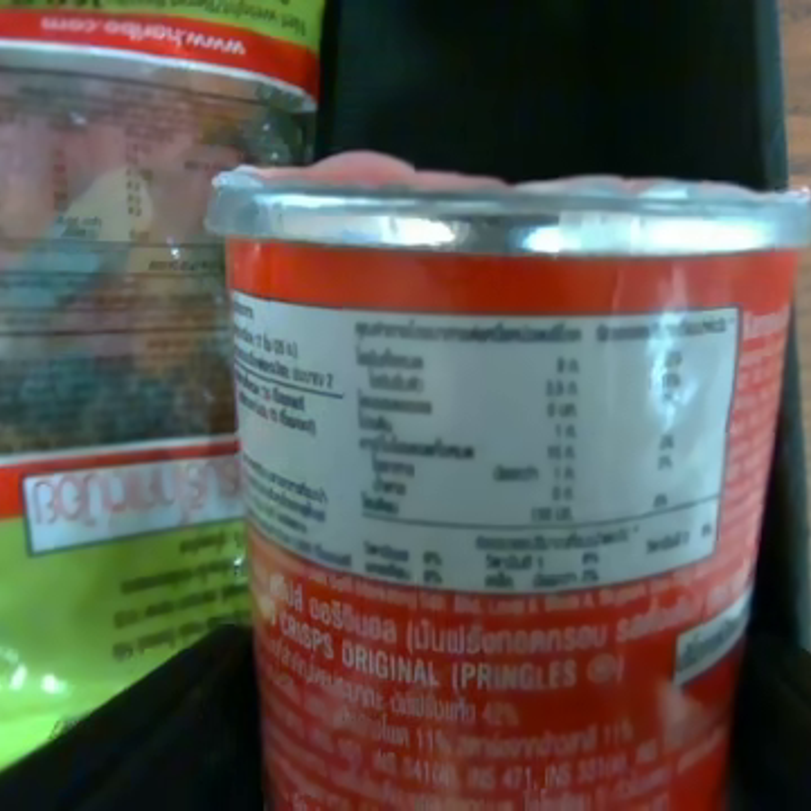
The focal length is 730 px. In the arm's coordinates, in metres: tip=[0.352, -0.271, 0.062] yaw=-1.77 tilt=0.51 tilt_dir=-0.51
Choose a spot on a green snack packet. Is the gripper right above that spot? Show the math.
Green snack packet: at (14, 339)
Spot straight below the gripper: (486, 666)
Gap right in the image: about -0.070 m
Gap up in the image: about 0.044 m
Image right, in the arm's axes = (cos(yaw), sin(yaw)) = (cos(-1.77), sin(-1.77)) = (-0.198, -0.980)
Image up, in the arm's axes = (-sin(yaw), cos(yaw)) = (0.980, -0.198)
Move = gap right * image right + gap up * image up = -0.070 * (-0.198, -0.980) + 0.044 * (0.980, -0.198) = (0.057, 0.060) m
New position = tip + move = (0.352, -0.271) + (0.057, 0.060) = (0.409, -0.211) m
Length of the move = sqrt(0.057^2 + 0.060^2) = 0.083 m
Lined up (within 0.02 m)? 0.083 >= 0.02, so no
